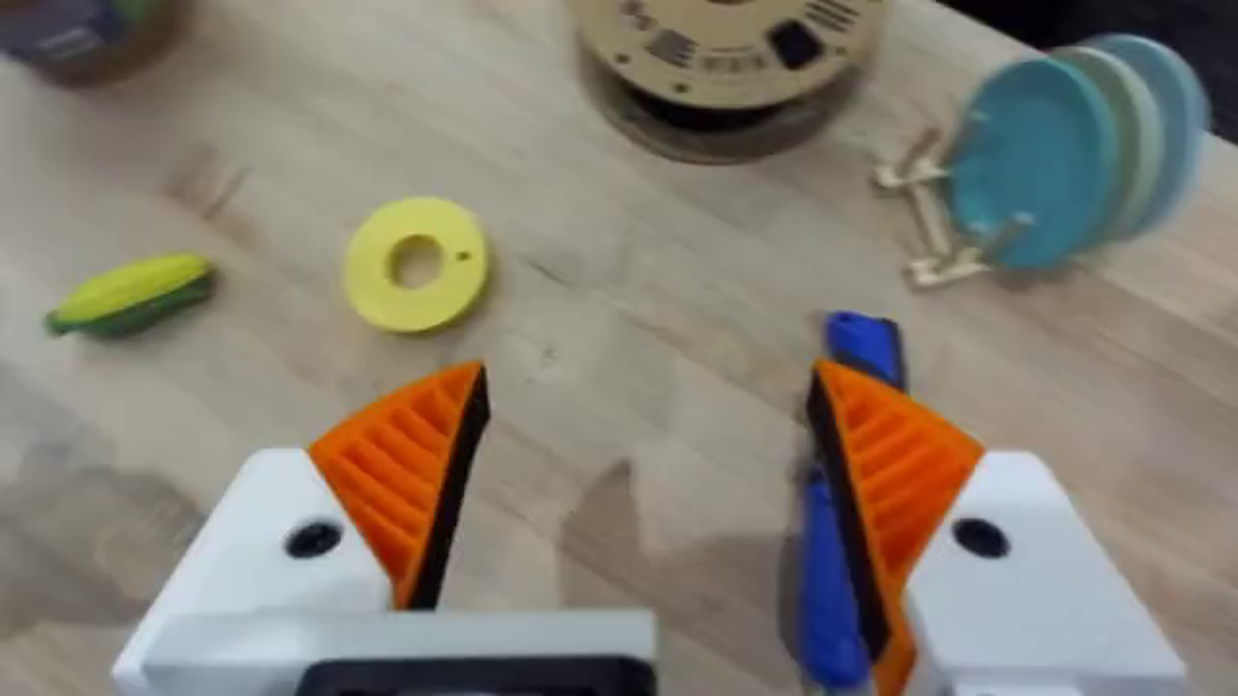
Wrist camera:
the vegetable seen at (134, 296) broader than 2 cm
(Y/N) -> Y.
